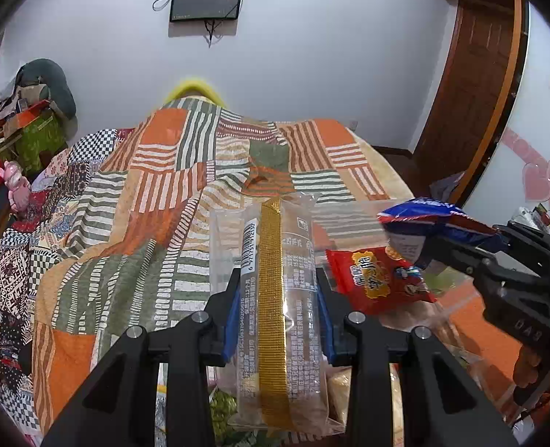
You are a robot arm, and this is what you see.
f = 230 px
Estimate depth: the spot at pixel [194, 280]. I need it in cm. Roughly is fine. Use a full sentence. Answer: The spot at pixel [194, 280] appears at a camera distance of 23 centimetres.
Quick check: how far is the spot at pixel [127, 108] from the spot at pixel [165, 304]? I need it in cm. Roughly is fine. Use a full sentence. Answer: The 3D distance between the spot at pixel [127, 108] and the spot at pixel [165, 304] comes to 145 centimetres.
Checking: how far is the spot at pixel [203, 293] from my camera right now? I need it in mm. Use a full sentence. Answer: In this image, the depth of the spot at pixel [203, 293] is roughly 223 millimetres.
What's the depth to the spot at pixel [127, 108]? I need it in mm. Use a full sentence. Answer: The depth of the spot at pixel [127, 108] is 1070 millimetres.
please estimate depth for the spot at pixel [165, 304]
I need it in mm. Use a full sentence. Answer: Measured from the camera, the spot at pixel [165, 304] is 203 millimetres away.
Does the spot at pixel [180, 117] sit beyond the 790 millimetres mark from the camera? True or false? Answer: False
